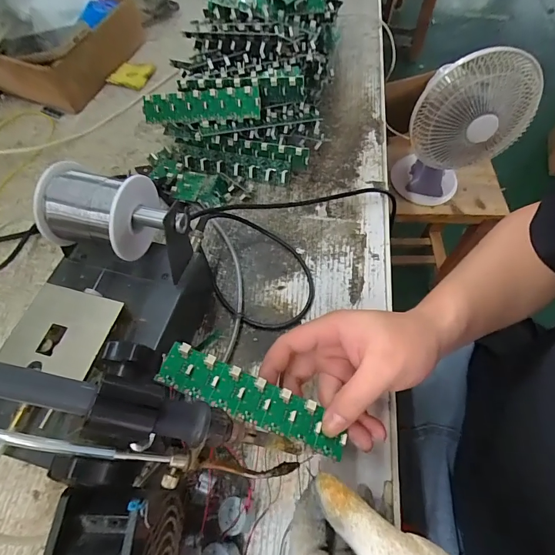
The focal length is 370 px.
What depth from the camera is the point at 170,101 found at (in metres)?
0.411

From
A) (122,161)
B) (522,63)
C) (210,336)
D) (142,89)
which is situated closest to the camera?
(210,336)

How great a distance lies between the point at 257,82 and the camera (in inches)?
15.13

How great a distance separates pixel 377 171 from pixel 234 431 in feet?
1.175

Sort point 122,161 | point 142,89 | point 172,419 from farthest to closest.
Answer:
point 142,89 > point 122,161 > point 172,419

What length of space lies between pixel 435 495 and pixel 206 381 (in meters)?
0.293

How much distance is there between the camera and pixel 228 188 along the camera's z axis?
0.433 metres

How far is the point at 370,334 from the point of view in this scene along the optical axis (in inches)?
10.35

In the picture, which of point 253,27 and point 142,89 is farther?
point 142,89

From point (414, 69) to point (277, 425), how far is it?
5.938ft

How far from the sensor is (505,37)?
1.751 metres

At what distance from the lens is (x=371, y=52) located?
570 millimetres

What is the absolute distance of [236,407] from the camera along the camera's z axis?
25.3 centimetres

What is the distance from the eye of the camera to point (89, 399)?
0.551 ft

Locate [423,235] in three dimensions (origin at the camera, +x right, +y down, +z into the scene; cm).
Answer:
(45.9, -13.2, 115.4)

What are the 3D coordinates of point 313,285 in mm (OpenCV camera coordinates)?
(36, 8, 376)

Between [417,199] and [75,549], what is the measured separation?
0.825 meters

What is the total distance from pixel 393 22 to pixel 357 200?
1.845 meters

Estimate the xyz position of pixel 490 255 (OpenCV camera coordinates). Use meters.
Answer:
(0.205, -0.021, 0.355)

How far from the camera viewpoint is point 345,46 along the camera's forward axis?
0.584 m

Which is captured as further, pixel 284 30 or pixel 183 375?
pixel 284 30

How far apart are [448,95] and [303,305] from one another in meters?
0.489

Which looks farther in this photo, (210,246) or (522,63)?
(522,63)
